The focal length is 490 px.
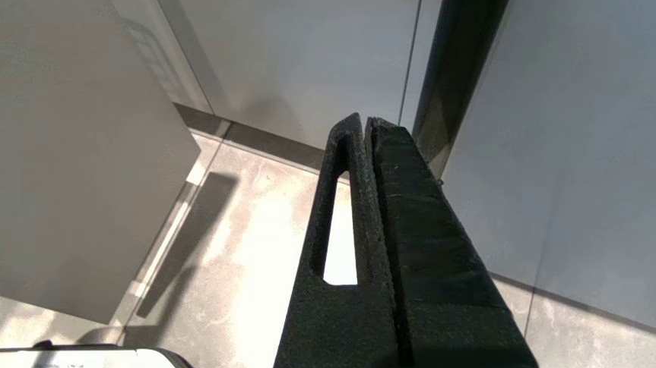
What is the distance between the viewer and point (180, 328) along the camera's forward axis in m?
0.801

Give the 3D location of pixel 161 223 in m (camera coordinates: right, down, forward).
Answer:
(-0.269, 0.063, 0.791)

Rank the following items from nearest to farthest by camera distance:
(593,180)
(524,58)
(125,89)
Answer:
1. (524,58)
2. (593,180)
3. (125,89)

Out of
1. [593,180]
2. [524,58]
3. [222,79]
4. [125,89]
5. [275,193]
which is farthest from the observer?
[275,193]

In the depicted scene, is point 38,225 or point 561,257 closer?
point 38,225

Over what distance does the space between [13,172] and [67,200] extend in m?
0.096

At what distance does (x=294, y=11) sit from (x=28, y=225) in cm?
35.3

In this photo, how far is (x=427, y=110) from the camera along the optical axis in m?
0.610

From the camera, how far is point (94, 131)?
1.792 feet

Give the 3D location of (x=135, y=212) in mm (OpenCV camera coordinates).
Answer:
(-275, 40, 700)

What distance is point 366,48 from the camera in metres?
0.528

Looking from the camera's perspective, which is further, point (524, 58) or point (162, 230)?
point (162, 230)

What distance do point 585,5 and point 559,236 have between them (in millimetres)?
361

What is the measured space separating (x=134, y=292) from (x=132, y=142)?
1.026 feet

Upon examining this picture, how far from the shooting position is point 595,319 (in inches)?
30.27

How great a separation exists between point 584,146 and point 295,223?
0.538 m

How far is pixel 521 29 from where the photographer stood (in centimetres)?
32.9

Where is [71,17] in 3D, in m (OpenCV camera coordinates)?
(-0.244, -0.159, 0.453)

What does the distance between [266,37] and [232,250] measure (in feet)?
1.329

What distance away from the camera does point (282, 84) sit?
0.660m

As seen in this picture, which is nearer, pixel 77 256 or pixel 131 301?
pixel 77 256

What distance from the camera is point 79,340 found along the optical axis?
0.788 metres

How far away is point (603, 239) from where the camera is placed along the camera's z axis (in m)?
0.548
